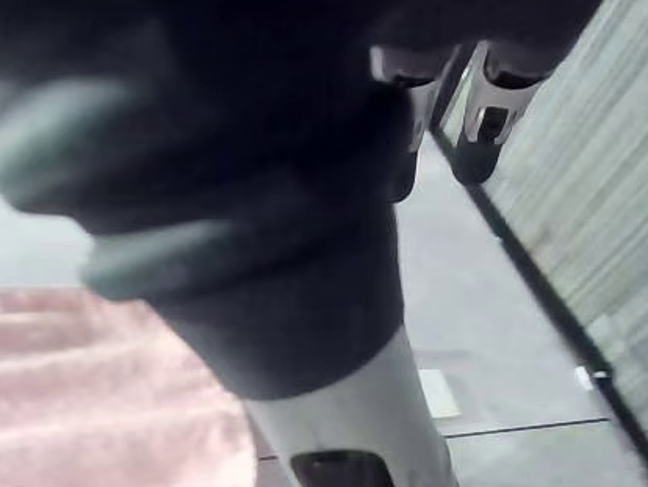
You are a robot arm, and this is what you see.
Camera distance of the point at <102, 55> in inches?
Answer: 2.0 inches
camera distance: the point at <235, 241> less than the point at <514, 19>?
Answer: yes
The point at <288, 318> or the point at <498, 115>, farther from camera?
Answer: the point at <498, 115>
How much distance separates the camera from the point at <285, 364> in inches?
Answer: 2.7 inches
How much is the distance from the point at <498, 115> to the point at <514, 19> in inches?
Answer: 3.3 inches
I want to know how far the point at <190, 83> is from the camera. (Unit: inches)
Answer: 1.9 inches
